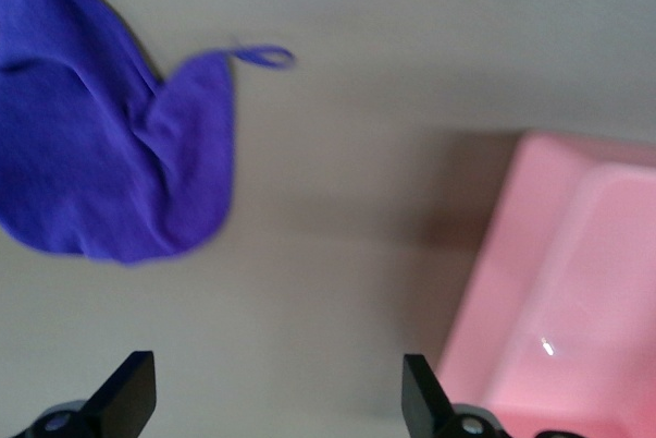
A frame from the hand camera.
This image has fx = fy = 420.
Query: Before grasping the cloth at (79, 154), what lateral and vertical alignment move is needed? No need to be exact. Use a full sentence.
Result: Along its own axes, the gripper should go toward the cloth by 17 cm left and 8 cm up.
Query: how far away is the cloth from the camera in this shot
No need to be exact. Use a full sentence.
Result: The distance between the camera and the cloth comes out to 33 cm.
